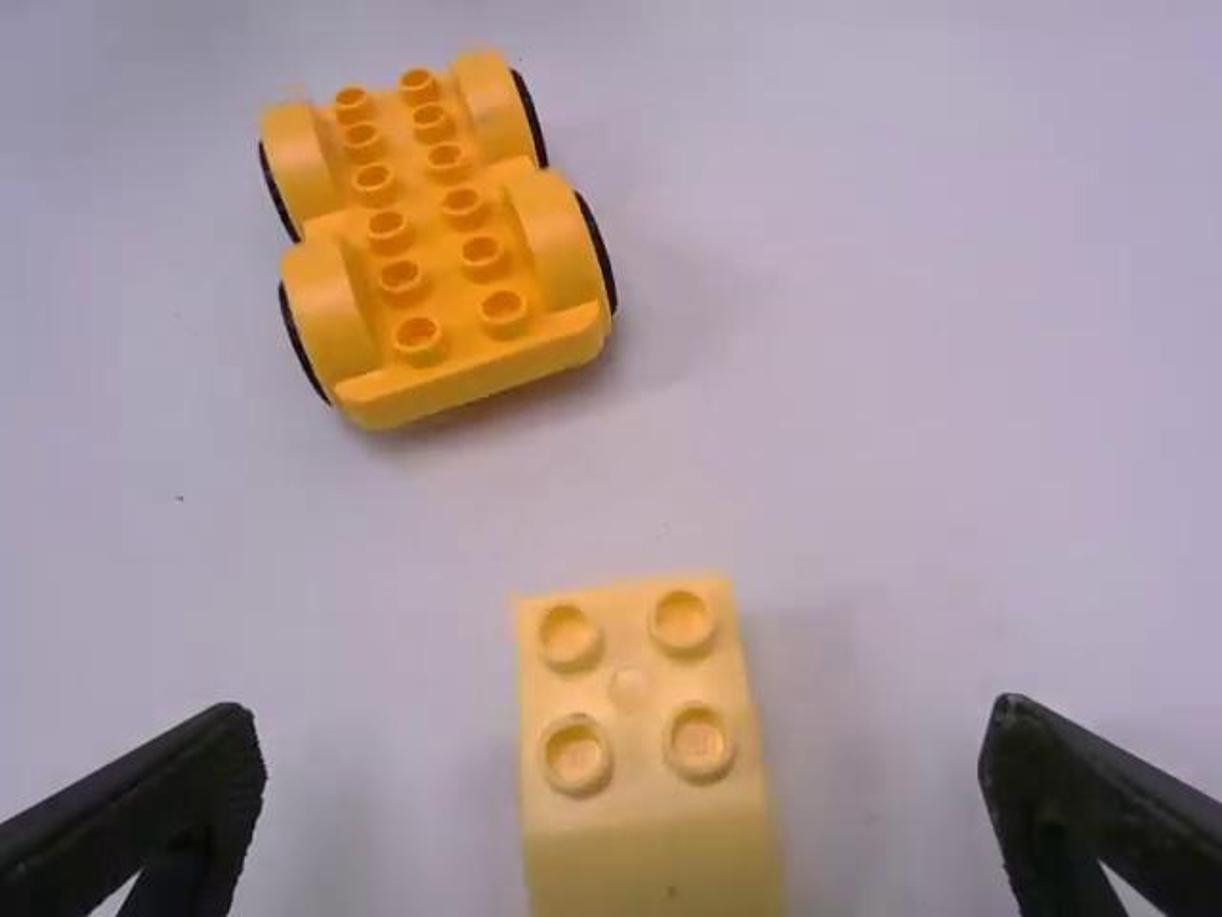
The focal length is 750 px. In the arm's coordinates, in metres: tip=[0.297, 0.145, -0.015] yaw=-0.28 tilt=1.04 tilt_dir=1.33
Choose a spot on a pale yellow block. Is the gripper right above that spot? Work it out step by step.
Pale yellow block: pixel (640, 690)
Going straight down, the gripper lands at: (618, 742)
Gap right in the picture ≈ 0.003 m
Gap up in the picture ≈ 0.006 m
Picture right, in the arm's axes = (cos(yaw), sin(yaw)) = (cos(-0.28), sin(-0.28)) = (0.961, -0.276)
Picture up, in the arm's axes = (-sin(yaw), cos(yaw)) = (0.276, 0.961)
Move = gap right × picture right + gap up × picture up = 0.003 × (0.961, -0.276) + 0.006 × (0.276, 0.961) = (0.005, 0.005) m
New position = tip + move = (0.297, 0.145) + (0.005, 0.005) = (0.302, 0.150) m
Distance to move = √(0.005² + 0.005²) = 0.007 m
Lined up (within 0.02 m)? 0.007 < 0.02, so yes
